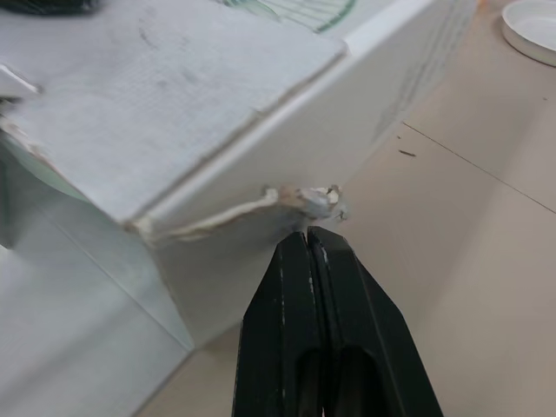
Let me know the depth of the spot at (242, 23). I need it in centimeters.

10.0 centimeters

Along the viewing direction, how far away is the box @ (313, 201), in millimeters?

87 millimeters

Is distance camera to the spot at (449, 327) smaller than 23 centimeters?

Yes

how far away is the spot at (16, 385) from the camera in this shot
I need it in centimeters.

11.8 centimeters

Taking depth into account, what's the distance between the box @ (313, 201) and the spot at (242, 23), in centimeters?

5.8 centimeters

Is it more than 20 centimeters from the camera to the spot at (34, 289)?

No

